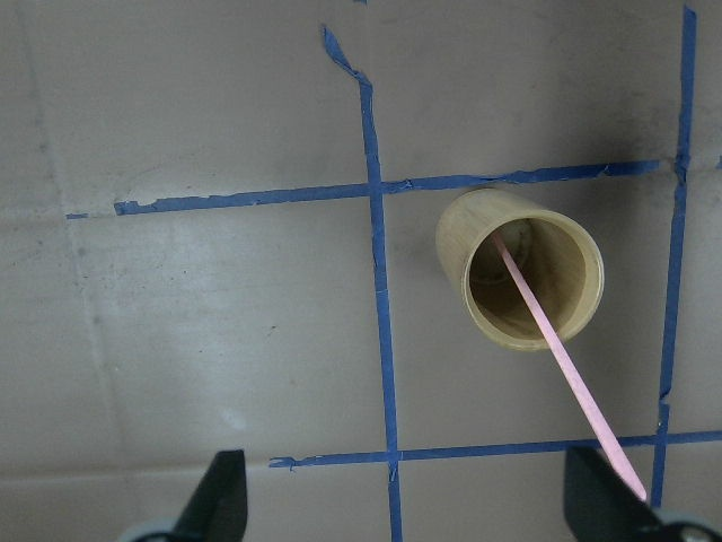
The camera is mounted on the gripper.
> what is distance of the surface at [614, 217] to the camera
Around 410 mm.
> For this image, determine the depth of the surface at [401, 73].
Around 387 mm.
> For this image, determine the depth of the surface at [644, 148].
Around 396 mm.
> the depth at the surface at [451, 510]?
Around 480 mm.
